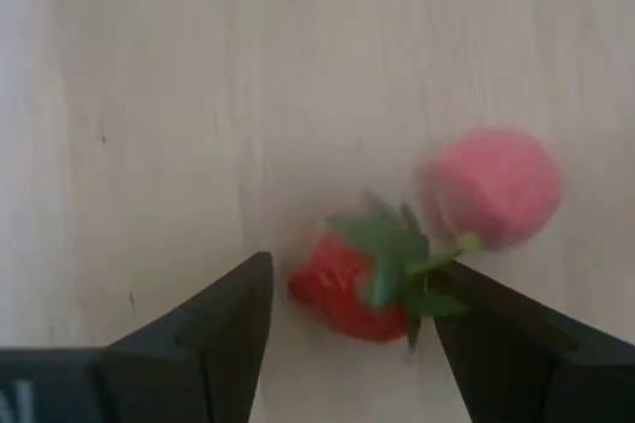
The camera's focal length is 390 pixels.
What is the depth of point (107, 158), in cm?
11.2
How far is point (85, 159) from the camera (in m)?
0.112
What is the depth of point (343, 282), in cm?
9.4
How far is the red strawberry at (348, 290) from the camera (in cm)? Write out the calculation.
True span ≈ 3.0 cm
Opposite edges: (309, 260), (405, 333)
Apparent span = √((405 - 309)² + (333 - 260)²) = 121 px
Distance from the camera = focal length · true span / apparent span = 390 · 3.0 / 121 = 9.7 cm
